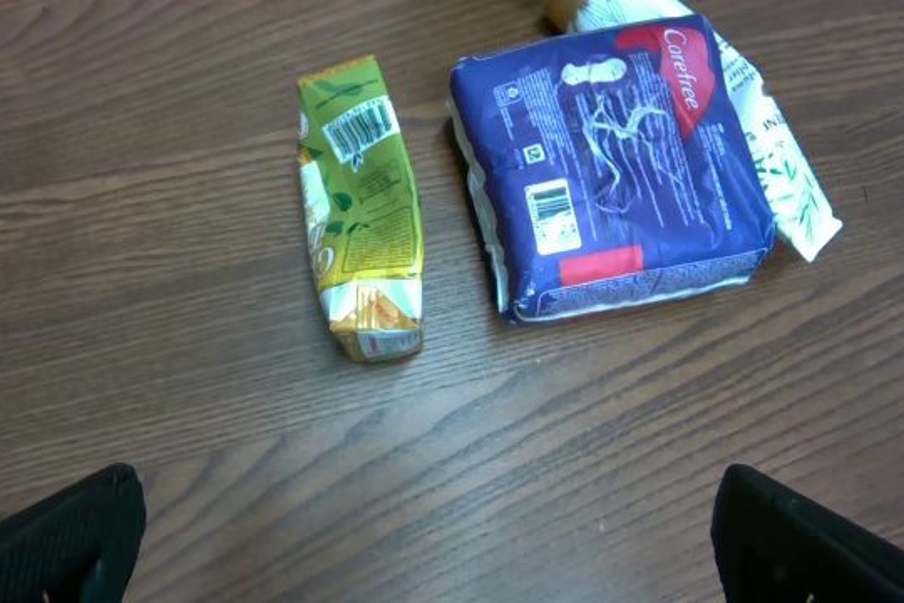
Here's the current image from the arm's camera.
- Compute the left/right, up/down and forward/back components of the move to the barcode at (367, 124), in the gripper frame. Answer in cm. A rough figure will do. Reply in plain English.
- In the end effector's own frame, reaching the barcode at (367, 124) takes a move of 2 cm left, 4 cm up and 18 cm forward.
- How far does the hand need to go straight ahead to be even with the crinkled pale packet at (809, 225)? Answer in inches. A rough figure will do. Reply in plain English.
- Depth-wise, along the approach, the crinkled pale packet at (809, 225) lies in front of the fingers by 7 in.
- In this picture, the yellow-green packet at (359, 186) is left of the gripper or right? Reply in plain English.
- Compared with the jaws, the yellow-green packet at (359, 186) is off to the left.
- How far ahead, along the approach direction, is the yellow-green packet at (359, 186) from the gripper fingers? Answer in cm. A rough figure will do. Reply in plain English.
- The forward offset of the yellow-green packet at (359, 186) from the gripper's fingertips along the gripper's axis is 18 cm.
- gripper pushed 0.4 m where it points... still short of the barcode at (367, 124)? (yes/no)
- No.
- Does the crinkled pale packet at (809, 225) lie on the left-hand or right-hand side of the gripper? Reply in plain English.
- The lateral correction needed for the crinkled pale packet at (809, 225) is to the right.
